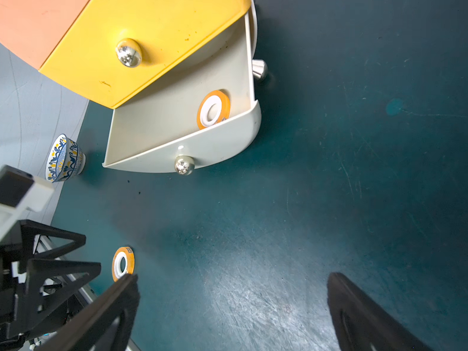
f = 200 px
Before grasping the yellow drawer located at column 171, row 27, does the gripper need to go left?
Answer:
Yes
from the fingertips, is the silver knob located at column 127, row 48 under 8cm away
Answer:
No
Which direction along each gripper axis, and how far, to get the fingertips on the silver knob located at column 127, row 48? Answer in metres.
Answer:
0.097m left; 0.103m up; 0.153m forward
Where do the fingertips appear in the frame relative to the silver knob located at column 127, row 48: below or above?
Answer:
Below
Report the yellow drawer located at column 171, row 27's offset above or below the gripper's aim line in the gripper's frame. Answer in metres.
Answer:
0.119m up
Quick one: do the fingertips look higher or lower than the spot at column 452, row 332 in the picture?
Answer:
Higher
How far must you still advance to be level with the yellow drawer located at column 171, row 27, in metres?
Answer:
0.157m
